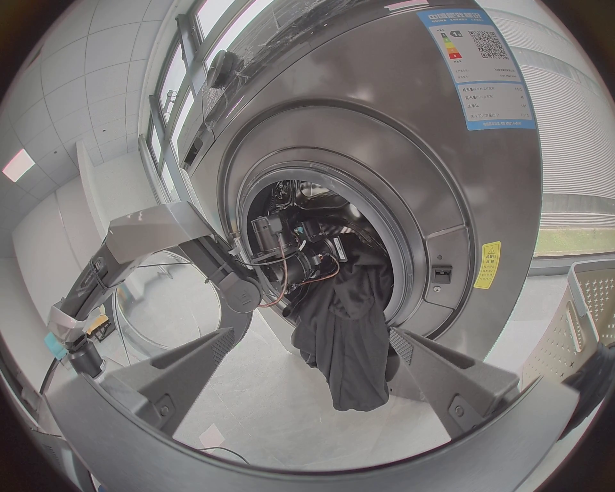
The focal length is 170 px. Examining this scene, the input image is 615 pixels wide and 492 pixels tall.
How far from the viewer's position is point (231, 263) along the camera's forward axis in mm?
232

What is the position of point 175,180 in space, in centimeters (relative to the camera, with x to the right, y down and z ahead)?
(-193.6, -94.5, 191.3)

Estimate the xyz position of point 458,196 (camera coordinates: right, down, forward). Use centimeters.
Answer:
(13.0, -4.2, 10.9)

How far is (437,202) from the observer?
0.126 meters

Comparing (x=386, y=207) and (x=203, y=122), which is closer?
(x=386, y=207)

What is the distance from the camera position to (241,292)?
23.0 centimetres

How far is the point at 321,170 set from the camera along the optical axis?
0.177m

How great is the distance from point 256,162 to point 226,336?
228 mm

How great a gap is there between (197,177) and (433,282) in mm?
490

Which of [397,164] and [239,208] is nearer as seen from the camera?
[397,164]

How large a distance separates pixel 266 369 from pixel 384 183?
0.765 metres

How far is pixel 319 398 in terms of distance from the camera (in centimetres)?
42.7

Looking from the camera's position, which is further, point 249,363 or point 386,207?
point 249,363

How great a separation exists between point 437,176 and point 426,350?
0.438 ft

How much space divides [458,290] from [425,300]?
46mm

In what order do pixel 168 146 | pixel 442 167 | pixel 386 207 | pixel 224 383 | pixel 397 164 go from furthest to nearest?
1. pixel 168 146
2. pixel 224 383
3. pixel 386 207
4. pixel 397 164
5. pixel 442 167

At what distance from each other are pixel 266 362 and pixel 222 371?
237mm

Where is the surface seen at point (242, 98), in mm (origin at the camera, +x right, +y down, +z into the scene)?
(-86, -193, 164)

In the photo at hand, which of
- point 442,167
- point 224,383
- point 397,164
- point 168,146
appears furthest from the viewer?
point 168,146

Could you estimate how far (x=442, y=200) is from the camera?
0.398 feet

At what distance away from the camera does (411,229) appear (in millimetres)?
156

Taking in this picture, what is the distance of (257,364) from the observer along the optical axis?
0.611m

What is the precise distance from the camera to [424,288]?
17.4 cm
